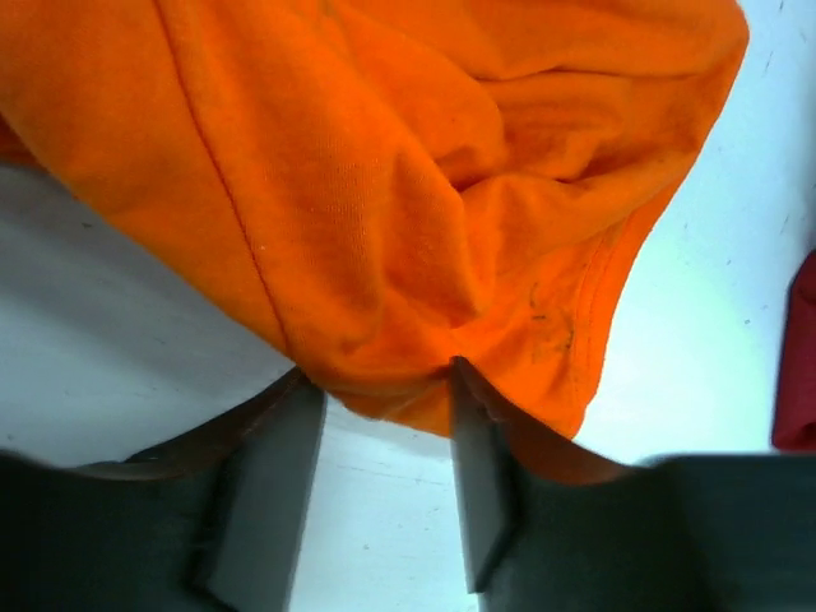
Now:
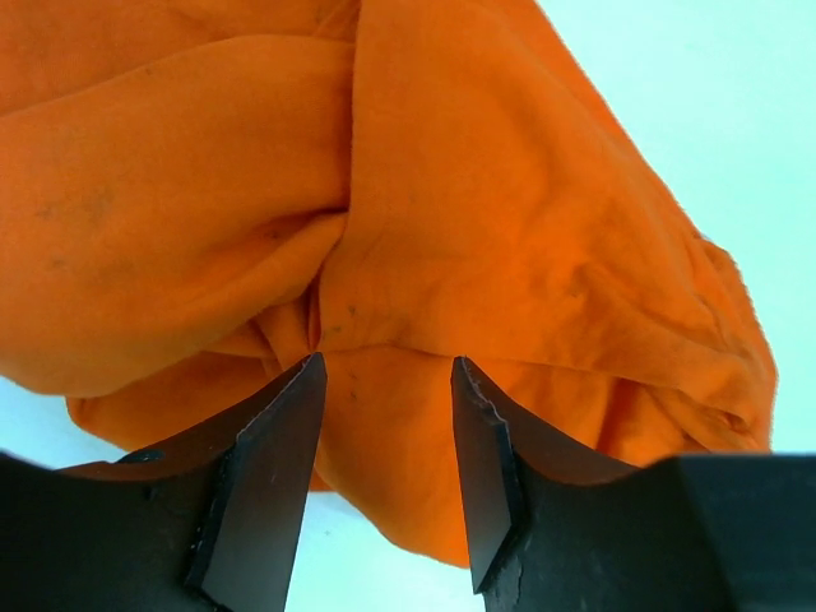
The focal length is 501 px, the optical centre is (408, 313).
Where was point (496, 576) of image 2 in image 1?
on the gripper
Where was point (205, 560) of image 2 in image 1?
on the gripper
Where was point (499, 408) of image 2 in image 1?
on the gripper
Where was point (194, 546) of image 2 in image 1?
on the gripper
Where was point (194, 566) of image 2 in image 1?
on the gripper
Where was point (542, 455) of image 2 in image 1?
on the gripper
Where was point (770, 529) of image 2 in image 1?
on the gripper
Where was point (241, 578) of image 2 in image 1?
on the gripper
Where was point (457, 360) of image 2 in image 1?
on the gripper
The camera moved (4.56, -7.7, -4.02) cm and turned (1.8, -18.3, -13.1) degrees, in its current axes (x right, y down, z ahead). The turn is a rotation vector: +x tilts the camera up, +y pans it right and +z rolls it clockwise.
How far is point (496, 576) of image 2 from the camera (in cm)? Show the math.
Same point in image 1: it moves with the camera, so can't triangulate
Estimated depth ≈ 8.4 cm
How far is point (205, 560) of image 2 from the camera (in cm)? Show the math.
Same point in image 1: it moves with the camera, so can't triangulate
Estimated depth ≈ 6.3 cm
